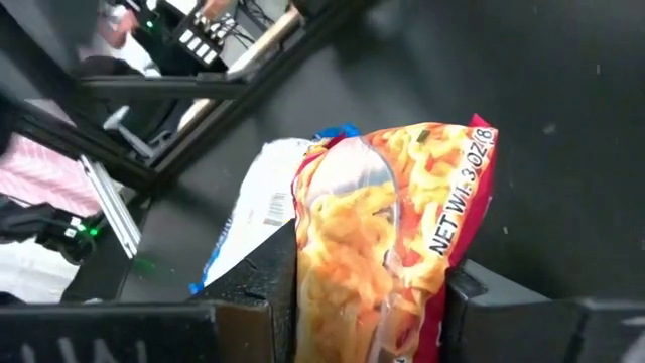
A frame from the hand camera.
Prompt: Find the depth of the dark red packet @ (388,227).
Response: roughly 72 millimeters

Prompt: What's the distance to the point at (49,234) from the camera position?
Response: roughly 568 millimeters

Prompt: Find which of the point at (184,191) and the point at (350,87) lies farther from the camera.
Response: the point at (184,191)

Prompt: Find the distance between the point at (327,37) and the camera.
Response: roughly 360 millimeters

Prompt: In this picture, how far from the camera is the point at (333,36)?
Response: roughly 349 millimeters

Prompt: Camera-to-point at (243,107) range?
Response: roughly 416 millimeters

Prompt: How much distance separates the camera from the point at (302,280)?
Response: roughly 75 millimeters

